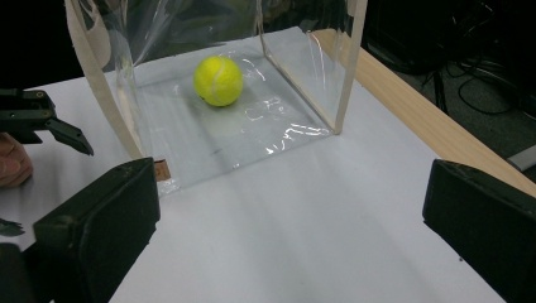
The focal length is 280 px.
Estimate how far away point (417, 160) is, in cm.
34.1
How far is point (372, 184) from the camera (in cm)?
31.8
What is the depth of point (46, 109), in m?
0.24
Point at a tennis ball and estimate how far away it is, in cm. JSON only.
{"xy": [218, 82], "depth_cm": 34.8}
